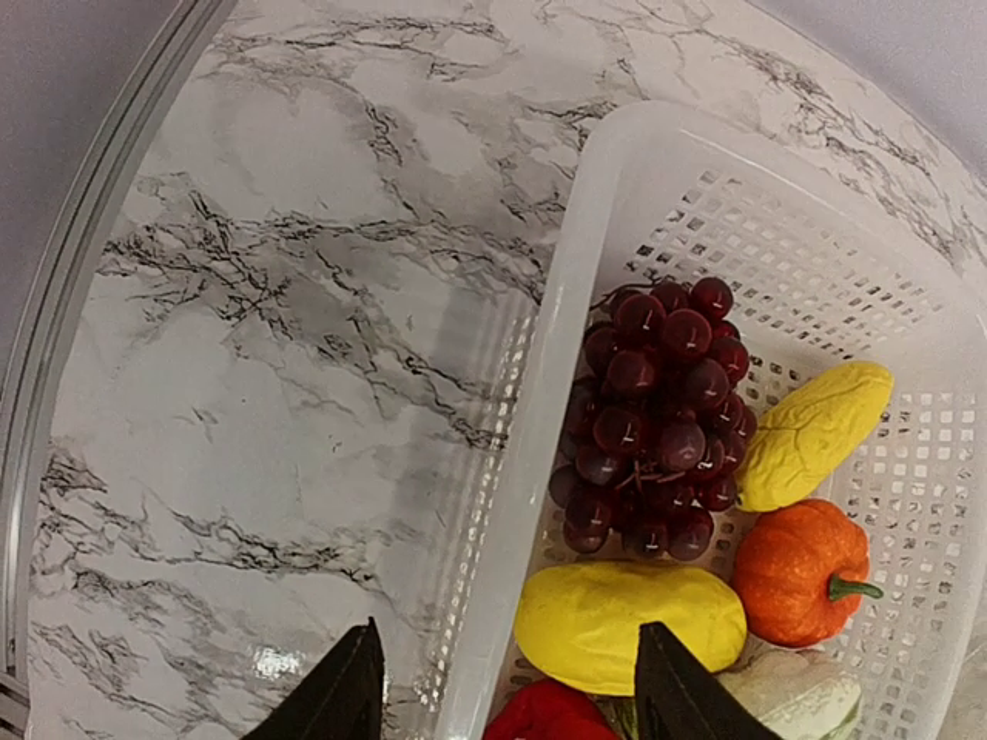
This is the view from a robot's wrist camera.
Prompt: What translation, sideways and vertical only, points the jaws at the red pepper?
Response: Roughly 0.017 metres to the right and 0.121 metres down.

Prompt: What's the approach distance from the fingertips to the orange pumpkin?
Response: Looks like 0.091 metres.

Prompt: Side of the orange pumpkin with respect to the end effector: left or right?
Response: Should be right.

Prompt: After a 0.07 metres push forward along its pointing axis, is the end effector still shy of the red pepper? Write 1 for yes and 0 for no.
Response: 0

